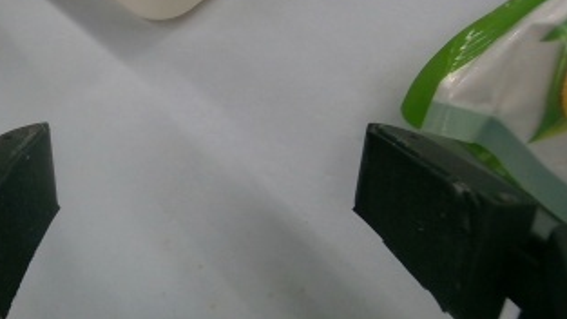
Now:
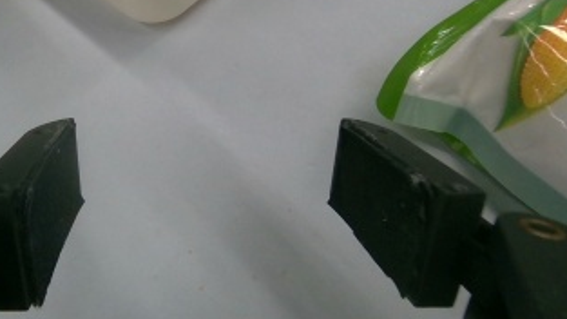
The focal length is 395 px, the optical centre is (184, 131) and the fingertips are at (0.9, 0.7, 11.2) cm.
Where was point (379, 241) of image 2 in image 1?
[415, 252]
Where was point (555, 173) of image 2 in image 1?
out of view
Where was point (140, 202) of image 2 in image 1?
[138, 210]
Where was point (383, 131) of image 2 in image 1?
[414, 137]
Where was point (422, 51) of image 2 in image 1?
[450, 56]
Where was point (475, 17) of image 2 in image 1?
[507, 20]
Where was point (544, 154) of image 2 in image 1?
out of view
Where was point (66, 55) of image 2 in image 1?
[64, 52]
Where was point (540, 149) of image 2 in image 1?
out of view
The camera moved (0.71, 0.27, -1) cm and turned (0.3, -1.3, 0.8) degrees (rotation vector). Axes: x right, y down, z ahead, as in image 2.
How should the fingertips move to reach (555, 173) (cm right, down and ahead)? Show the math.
Match in image 1: out of view, so can't triangulate
Estimated depth ≈ 11.4 cm
Right of the camera = (x - centre x) * depth / focal length = (555 - 184) * 11.4 / 395 = 10.7 cm
Down from the camera = (y - centre y) * depth / focal length = (173 - 131) * 11.4 / 395 = 1.2 cm
From the fingertips = (right, down, depth) - fingertips = (10.7, 1.2, 11.4) - (0.9, 0.7, 11.2) = (9.8, 0.5, 0.2) cm
Is that point where the fingertips would close? no
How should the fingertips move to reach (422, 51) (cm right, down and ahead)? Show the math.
Match in image 1: (450, 56)
Lens distortion: small
Corrected for the turn = (450, 56) rotated by (-0.3, 1.3, -0.8) degrees = (462, 53)
Disparity in x = 462 - 422 = 40 px
Pixels from centre = 462 - 184 = 278 px
Depth = (focal length * move right - pixels from centre * move ahead) / disparity = (395 * 0.71 - 278 * (-1)) / 40 = (280.45 - (-278)) / 40 = 558.45 / 40 = 14.0 cm
Right of the camera = (x - centre x) * depth / focal length = (422 - 184) * 14.0 / 395 = 8.4 cm
Down from the camera = (y - centre y) * depth / focal length = (51 - 131) * 14.0 / 395 = -2.8 cm
From the fingertips = (right, down, depth) - fingertips = (8.4, -2.8, 14.0) - (0.9, 0.7, 11.2) = (7.5, -3.5, 2.8) cm
Is that point where the fingertips would close? no
